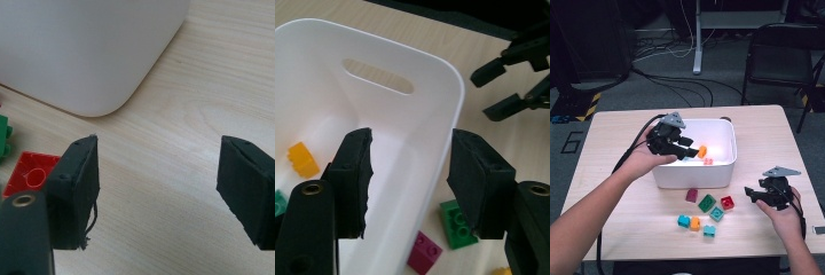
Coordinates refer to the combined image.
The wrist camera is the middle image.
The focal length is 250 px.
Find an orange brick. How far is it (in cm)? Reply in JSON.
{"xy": [302, 159], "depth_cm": 28.3}
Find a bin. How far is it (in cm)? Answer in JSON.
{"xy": [456, 92], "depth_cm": 20.6}
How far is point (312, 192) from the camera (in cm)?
6.9
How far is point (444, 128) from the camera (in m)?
0.246
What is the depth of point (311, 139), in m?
0.330
